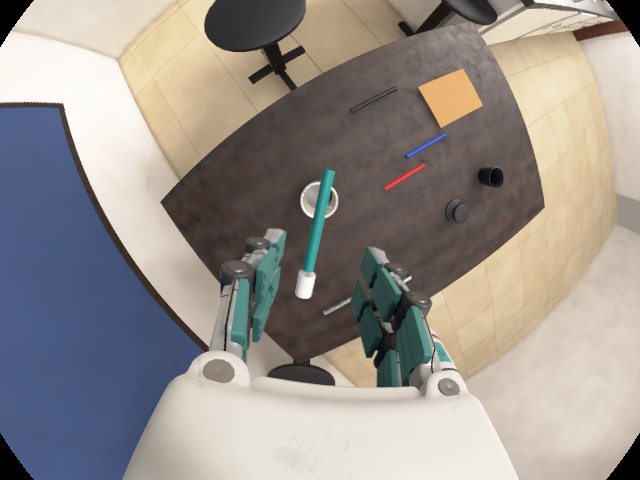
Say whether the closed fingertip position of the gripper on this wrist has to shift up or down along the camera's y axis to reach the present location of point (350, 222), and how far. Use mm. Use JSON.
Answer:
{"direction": "up", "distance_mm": 71}

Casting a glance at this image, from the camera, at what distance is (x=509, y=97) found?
16.52 inches

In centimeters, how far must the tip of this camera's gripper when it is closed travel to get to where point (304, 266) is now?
18.0

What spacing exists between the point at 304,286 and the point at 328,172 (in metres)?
0.166

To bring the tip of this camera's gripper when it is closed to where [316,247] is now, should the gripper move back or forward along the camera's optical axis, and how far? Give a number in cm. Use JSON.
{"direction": "forward", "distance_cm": 16.7}

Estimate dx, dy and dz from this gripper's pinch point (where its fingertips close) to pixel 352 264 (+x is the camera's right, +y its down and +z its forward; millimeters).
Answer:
(86, 38, 445)

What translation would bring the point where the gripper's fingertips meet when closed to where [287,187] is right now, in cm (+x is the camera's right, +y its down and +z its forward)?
(-7.8, -15.2, 37.6)

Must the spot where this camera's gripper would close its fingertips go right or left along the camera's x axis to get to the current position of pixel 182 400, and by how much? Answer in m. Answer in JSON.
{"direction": "left", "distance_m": 0.028}

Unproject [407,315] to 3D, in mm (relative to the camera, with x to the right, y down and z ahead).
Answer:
(39, 33, 91)

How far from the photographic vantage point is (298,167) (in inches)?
19.97

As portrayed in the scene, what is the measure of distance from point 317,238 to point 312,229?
14mm

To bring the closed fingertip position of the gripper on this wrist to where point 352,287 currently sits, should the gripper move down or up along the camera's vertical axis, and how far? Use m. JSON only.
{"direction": "down", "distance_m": 0.106}

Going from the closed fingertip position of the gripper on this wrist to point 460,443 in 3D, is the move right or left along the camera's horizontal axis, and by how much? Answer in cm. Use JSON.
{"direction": "right", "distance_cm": 3.1}

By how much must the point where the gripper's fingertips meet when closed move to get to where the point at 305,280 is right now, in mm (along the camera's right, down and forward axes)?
(-22, 32, 177)

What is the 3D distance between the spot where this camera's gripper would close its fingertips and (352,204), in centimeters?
41.5

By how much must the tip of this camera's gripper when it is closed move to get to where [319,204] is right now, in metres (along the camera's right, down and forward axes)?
(-0.001, -0.074, 0.147)

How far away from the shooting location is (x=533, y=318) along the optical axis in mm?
1796

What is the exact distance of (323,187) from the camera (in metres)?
0.286

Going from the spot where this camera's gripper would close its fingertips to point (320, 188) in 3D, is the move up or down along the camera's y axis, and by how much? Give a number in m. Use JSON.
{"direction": "up", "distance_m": 0.094}
